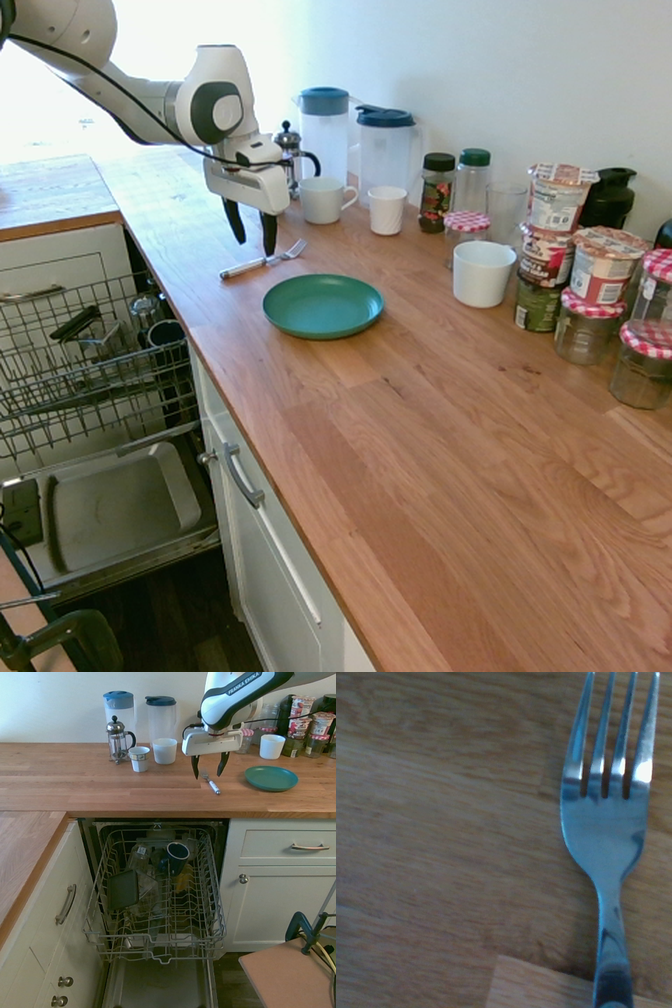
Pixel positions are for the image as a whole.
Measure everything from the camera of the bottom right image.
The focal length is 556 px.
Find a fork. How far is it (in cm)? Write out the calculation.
Position in the image: (608, 824)
Edges: (563, 834), (645, 841)
Size in the image = √((645 − 563)² + (841 − 834)²) = 82 px
Physical size ≈ 2.6 cm
Depth = focal length × physical size ÷ size in the image = 556 × 2.6 ÷ 82 = 17.6 cm
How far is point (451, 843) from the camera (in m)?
0.190
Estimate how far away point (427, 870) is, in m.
0.188
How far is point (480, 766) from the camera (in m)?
0.195
